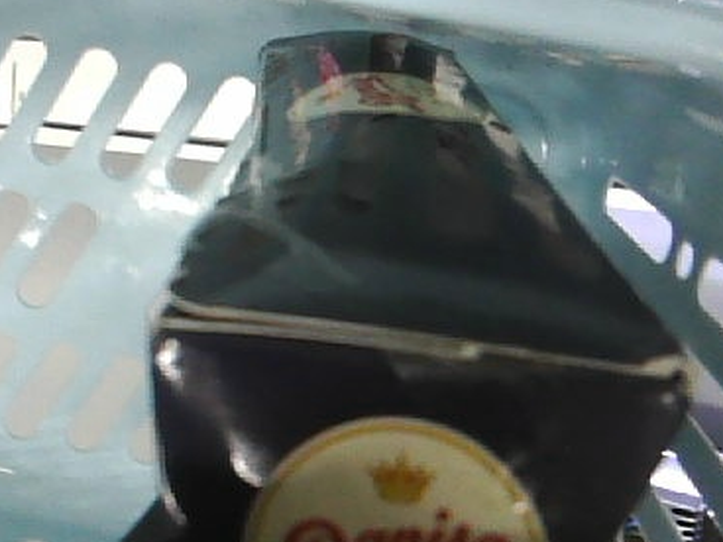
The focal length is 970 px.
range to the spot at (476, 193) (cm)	10.2
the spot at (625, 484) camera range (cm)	7.7
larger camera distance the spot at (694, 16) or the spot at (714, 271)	spot at (714, 271)
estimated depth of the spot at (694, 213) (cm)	16.9
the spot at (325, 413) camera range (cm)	7.4
